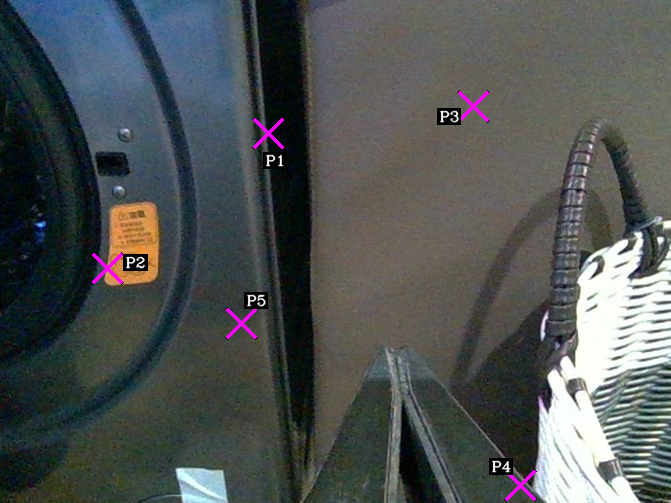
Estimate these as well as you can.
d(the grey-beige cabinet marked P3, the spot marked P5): 214 mm
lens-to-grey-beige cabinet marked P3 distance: 318 mm
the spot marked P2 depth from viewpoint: 375 mm
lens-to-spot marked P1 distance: 339 mm
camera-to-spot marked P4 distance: 69 mm
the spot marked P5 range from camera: 394 mm
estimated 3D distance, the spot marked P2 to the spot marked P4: 354 mm
